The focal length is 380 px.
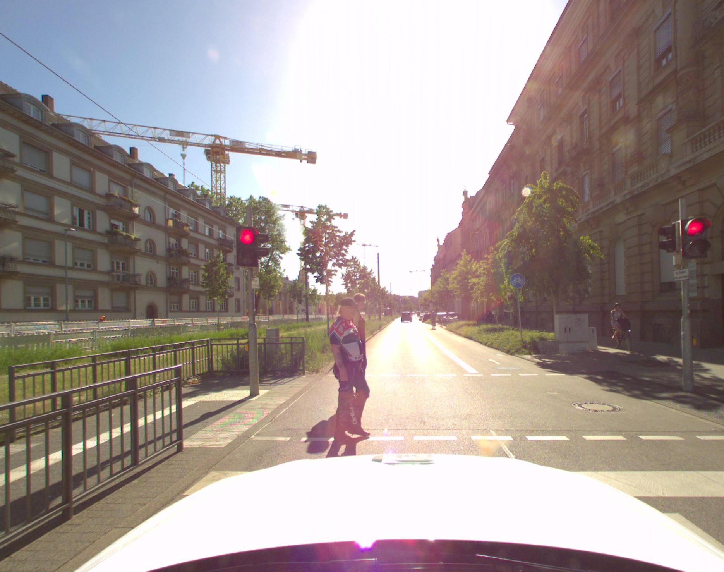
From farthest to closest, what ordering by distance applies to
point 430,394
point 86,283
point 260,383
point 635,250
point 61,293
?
1. point 86,283
2. point 61,293
3. point 635,250
4. point 260,383
5. point 430,394

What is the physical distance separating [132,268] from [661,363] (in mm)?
40228

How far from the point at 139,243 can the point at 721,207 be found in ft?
139

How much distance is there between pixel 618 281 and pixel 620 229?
8.58 ft

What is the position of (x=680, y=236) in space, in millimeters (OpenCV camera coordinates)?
(12060, -1842, 13187)

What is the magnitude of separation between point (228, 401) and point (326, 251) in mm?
10653

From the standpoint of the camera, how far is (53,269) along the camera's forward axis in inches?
1155

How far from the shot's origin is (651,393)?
6.43 meters

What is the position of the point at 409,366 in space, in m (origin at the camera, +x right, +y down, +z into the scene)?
(1.45, 2.36, 10.85)

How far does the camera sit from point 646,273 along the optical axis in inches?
598

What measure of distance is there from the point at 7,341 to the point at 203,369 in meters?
9.24

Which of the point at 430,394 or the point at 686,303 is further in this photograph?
the point at 686,303

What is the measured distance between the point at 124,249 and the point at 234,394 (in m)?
33.4

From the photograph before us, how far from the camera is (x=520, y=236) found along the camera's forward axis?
15276mm

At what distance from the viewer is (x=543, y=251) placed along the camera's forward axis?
14228 millimetres

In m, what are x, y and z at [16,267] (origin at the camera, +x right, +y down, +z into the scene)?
(-22.09, -1.07, 26.74)

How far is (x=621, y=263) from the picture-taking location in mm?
17692

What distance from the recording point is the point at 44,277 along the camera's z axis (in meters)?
28.5

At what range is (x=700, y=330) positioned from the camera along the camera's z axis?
39.0ft

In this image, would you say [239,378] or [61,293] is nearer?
[239,378]

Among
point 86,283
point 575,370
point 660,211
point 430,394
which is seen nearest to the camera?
point 430,394

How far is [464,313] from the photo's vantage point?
68.3 meters
